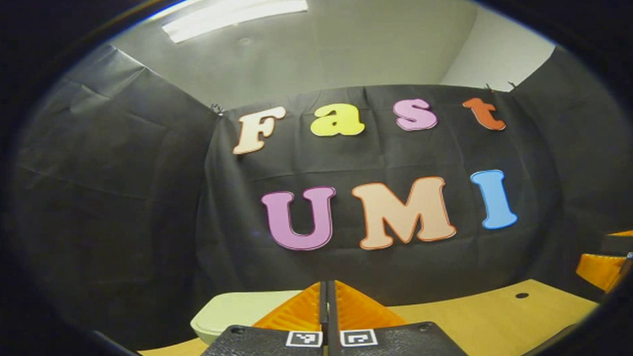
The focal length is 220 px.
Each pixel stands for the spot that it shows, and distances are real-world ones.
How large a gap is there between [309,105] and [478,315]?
1.258m

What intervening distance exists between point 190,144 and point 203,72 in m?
1.480

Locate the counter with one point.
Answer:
(502, 323)

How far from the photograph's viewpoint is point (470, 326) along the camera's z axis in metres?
0.376

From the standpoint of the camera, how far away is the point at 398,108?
2.769 feet

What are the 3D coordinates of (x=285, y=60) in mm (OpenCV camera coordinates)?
(-318, -1301, 1740)

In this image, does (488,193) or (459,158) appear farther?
(459,158)

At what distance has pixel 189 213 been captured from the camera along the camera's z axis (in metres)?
0.830

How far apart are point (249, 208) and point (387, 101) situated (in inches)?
32.16

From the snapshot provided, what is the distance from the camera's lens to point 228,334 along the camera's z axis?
0.191 feet

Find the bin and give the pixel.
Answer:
[236, 308]

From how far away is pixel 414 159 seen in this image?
2.351 feet

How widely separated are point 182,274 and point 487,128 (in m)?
1.479

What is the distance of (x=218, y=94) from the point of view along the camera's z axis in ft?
6.462

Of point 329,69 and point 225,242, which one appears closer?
point 225,242

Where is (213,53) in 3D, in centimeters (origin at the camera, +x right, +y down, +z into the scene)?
(-105.2, -146.3, 159.0)

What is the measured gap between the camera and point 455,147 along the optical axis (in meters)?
0.682

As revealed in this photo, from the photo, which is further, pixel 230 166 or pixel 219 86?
pixel 219 86

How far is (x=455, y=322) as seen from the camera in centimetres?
42.2
